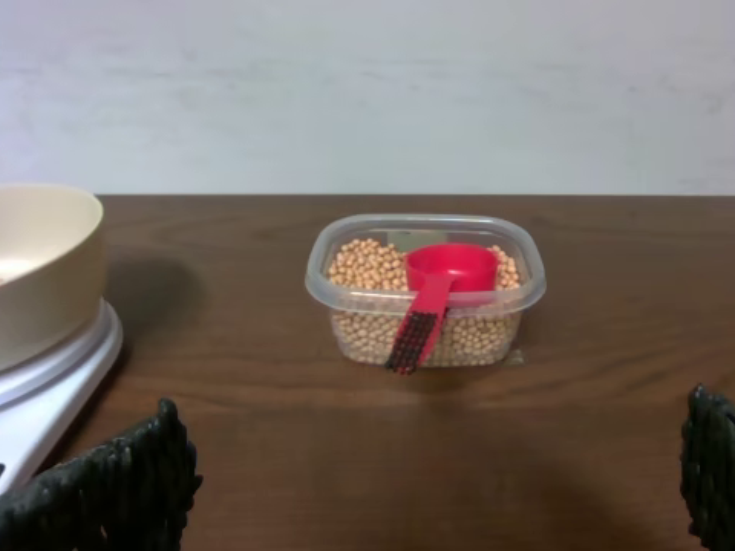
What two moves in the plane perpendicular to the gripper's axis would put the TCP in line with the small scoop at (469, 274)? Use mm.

right 30, down 79

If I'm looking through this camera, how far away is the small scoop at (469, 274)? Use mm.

358

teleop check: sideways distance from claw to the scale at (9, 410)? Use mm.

left 235

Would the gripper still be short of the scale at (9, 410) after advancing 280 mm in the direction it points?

no

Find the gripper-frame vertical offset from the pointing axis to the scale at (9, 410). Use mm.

down 115

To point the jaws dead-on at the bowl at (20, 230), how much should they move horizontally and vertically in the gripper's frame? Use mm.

left 295, down 49

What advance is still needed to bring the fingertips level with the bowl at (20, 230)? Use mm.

263

